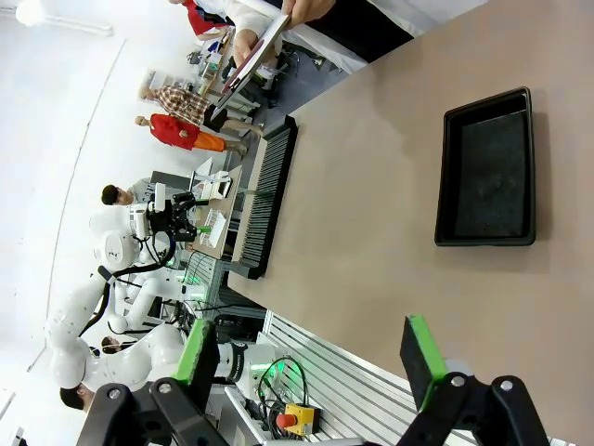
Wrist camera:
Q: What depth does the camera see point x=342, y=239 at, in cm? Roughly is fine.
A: around 63 centimetres
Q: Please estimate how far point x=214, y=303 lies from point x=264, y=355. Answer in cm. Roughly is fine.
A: around 113 centimetres
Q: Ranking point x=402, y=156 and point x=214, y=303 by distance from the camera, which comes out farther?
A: point x=214, y=303
